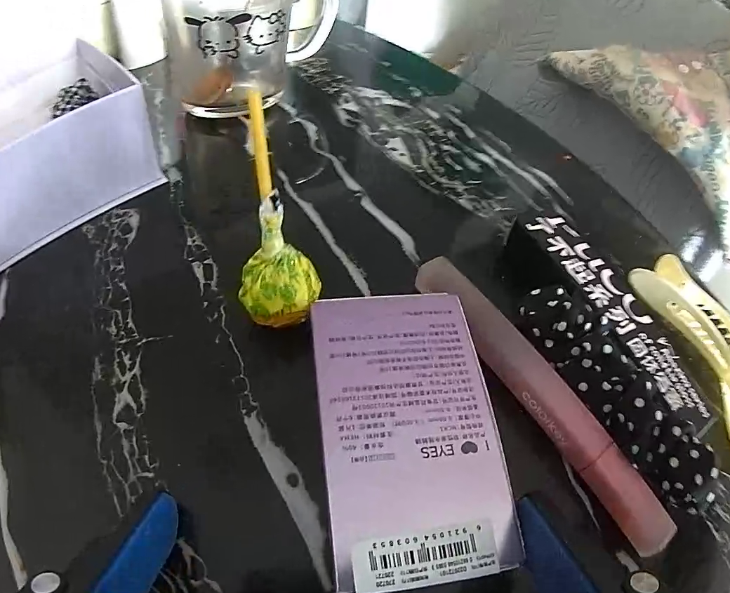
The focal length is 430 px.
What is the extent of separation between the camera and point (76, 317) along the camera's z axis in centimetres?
14.4

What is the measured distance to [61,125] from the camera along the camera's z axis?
0.14 meters

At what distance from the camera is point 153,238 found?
0.576 feet

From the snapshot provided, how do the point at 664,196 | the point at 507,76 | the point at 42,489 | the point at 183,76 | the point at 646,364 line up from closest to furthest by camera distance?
the point at 42,489, the point at 646,364, the point at 183,76, the point at 664,196, the point at 507,76

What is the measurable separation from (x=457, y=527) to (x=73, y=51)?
425mm

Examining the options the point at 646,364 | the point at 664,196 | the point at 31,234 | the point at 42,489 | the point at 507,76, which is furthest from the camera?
the point at 507,76

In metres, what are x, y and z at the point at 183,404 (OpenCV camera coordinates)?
(-0.058, 0.033, 0.126)

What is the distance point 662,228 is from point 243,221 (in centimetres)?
38.5

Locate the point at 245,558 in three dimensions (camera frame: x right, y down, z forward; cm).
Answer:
(-3.2, 7.0, 9.8)

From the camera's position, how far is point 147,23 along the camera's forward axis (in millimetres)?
316

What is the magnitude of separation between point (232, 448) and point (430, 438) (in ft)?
0.19

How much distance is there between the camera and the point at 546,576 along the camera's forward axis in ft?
0.26

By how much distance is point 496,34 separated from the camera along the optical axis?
47.5 centimetres

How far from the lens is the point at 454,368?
0.418 feet

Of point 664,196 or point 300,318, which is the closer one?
point 300,318

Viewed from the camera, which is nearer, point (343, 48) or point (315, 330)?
point (315, 330)

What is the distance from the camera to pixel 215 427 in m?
0.12

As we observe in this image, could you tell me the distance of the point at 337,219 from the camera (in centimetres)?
19.2

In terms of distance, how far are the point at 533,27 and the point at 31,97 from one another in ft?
1.78

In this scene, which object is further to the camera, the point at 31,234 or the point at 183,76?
the point at 183,76

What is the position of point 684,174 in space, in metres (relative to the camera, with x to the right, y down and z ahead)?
(0.308, -0.134, 0.324)

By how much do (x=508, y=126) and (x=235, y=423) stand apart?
0.906ft

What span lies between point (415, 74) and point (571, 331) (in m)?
0.29
